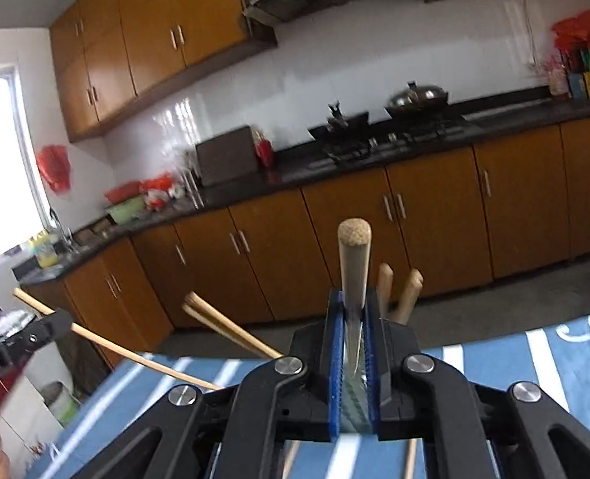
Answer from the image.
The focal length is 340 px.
camera to the surface at x=133, y=41 distance pls
Give it in m. No need to be exact.
The surface at x=133, y=41 sits about 1.7 metres away.
From the surface at x=367, y=310, how far is the surface at x=530, y=135 (m)? No need to be exact.
About 1.4 metres.
So how far away from us is the surface at x=435, y=144 in this picture (m)? No need to be exact.
It's about 1.3 metres away.
Distance of the surface at x=133, y=41 relative to the surface at x=167, y=210 (m)? No need to be exact.
Roughly 1.1 metres.
Could you work out the distance between the surface at x=435, y=144 and the surface at x=184, y=189 (m)? No need to be exact.
Approximately 1.7 metres.
